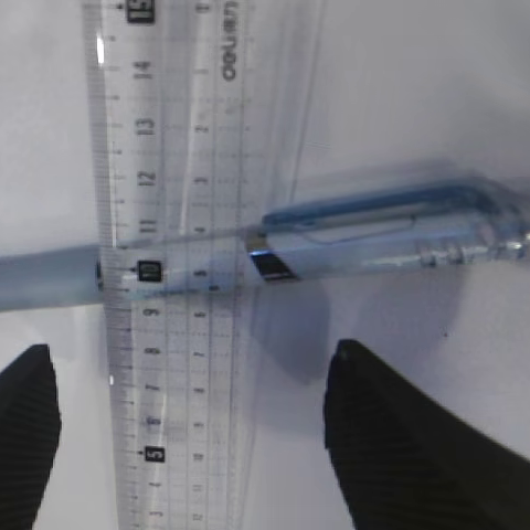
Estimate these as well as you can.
Which way does the ruler seen at (182, 166) slide in the picture if it's pulled away from the blue-grey pen seen at (457, 221), left or right?
1) left 2) right
1
If the ruler seen at (182, 166) slid into the blue-grey pen seen at (457, 221), which way would the blue-grey pen seen at (457, 221) get knocked from the camera's view, right or left?
1) right 2) left
1
